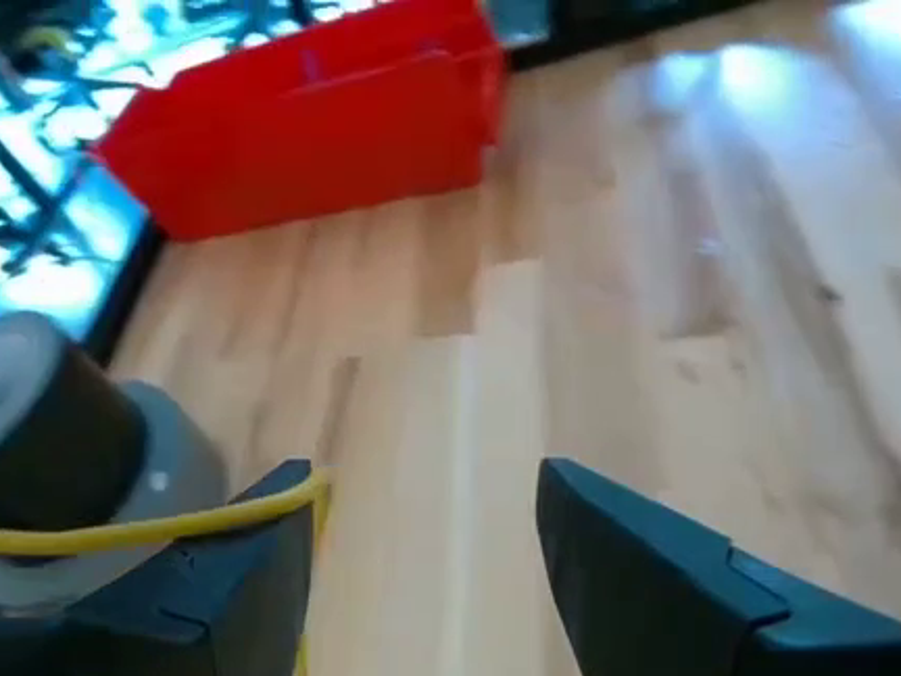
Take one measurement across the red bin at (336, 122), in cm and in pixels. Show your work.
True size ~ 29.9 cm
Opposite edges: (101, 158), (502, 79)
Size in the image = sqrt((502 - 101)**2 + (158 - 79)**2) = 409 px
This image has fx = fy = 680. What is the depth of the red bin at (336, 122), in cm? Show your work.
Depth = focal length * true size / size in the image = 680 * 29.9 / 409 = 49.7 cm
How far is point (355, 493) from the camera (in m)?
0.349
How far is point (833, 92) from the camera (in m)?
0.405
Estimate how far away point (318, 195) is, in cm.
51.0
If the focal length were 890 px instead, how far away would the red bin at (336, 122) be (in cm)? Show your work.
Depth = focal length * true size / size in the image = 890 * 29.9 / 409 = 65.1 cm
